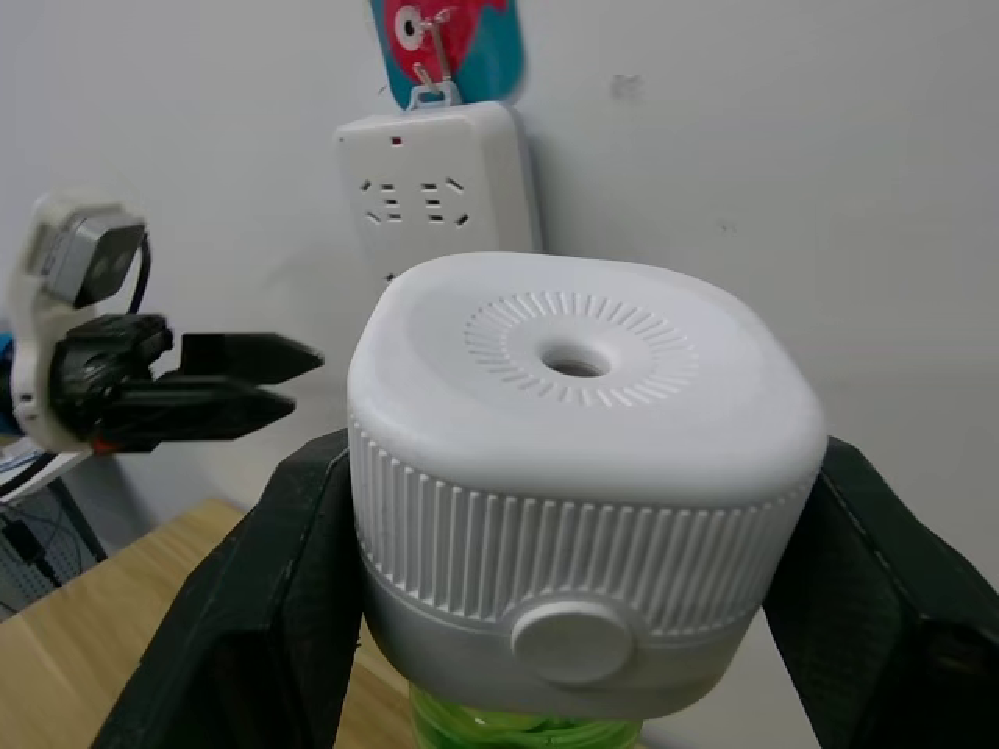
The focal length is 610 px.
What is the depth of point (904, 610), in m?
0.059
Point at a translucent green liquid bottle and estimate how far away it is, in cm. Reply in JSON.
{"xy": [445, 726], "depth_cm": 8.6}
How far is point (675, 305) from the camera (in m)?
0.091
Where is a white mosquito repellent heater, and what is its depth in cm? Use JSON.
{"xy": [587, 440], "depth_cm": 6.1}
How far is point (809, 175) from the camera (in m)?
0.186
